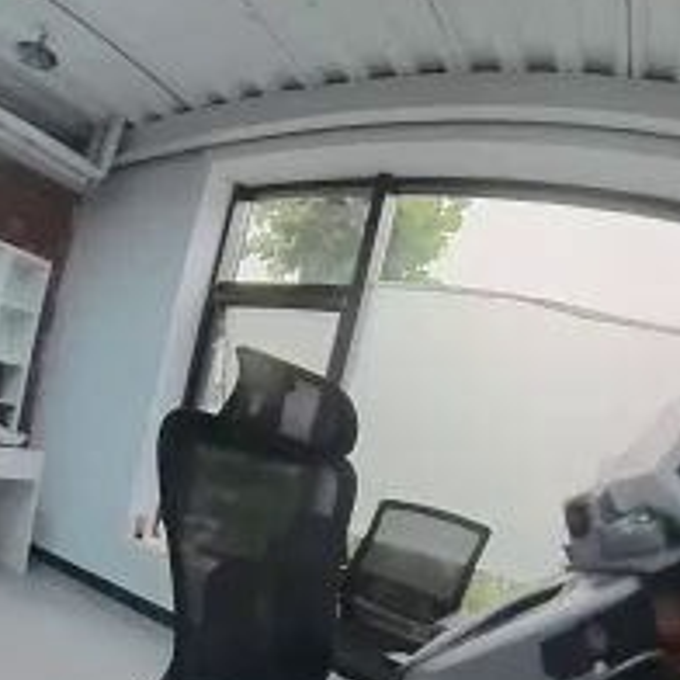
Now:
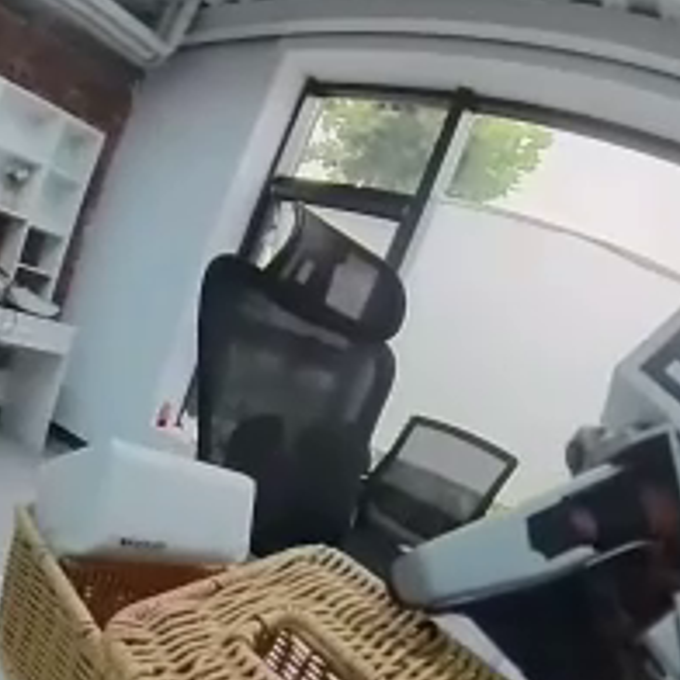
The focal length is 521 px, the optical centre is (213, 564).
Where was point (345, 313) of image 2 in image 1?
[299, 439]
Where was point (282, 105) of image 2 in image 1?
[214, 214]
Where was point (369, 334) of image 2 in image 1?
[326, 453]
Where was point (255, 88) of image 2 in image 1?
[187, 201]
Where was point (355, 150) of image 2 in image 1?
[289, 238]
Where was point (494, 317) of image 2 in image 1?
[445, 390]
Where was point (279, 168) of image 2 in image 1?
[219, 275]
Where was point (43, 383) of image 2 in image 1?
[18, 509]
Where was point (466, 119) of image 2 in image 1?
[390, 202]
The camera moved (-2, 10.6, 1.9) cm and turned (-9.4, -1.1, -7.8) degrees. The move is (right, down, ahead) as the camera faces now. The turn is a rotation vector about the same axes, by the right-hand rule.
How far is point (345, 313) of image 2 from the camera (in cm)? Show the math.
In image 1: (299, 439)
Lens distortion: too large to triangulate
Depth by eye ≈ 95.6 cm
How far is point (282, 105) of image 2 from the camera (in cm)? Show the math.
In image 1: (214, 214)
Lens distortion: too large to triangulate
Depth by eye ≈ 238.7 cm
